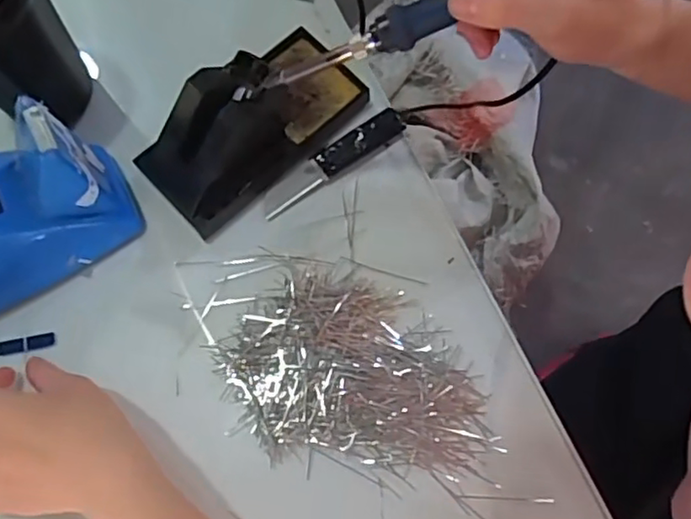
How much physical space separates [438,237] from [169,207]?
0.190 metres

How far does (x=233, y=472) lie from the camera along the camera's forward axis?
0.384 m

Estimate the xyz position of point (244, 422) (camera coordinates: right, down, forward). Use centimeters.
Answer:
(-6.4, 10.6, 39.3)

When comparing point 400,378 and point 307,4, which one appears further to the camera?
point 307,4

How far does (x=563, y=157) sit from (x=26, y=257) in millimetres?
1264

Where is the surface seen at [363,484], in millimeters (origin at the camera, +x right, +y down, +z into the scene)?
(11, 143, 385)

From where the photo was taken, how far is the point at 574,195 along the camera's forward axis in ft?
4.205

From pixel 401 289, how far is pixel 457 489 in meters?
0.134

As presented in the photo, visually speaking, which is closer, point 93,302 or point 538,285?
point 93,302

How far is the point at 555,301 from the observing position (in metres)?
1.346

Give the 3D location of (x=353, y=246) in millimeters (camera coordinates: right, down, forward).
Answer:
(6, -8, 434)

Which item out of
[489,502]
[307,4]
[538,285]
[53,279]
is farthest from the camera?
[538,285]

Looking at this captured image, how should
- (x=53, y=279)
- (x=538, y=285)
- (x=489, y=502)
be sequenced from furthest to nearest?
1. (x=538, y=285)
2. (x=53, y=279)
3. (x=489, y=502)

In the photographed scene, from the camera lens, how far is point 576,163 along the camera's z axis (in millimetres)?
1433

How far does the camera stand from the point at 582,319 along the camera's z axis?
1.341m

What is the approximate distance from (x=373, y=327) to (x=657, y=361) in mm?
345

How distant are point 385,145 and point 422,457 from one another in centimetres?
22.1

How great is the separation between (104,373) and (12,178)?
136 mm

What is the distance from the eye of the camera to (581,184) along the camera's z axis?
50.28 inches

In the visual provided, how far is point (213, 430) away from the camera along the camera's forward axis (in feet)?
1.292

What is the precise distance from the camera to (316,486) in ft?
1.261

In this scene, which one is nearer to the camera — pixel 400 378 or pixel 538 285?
pixel 400 378

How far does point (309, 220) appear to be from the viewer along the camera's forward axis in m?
0.438
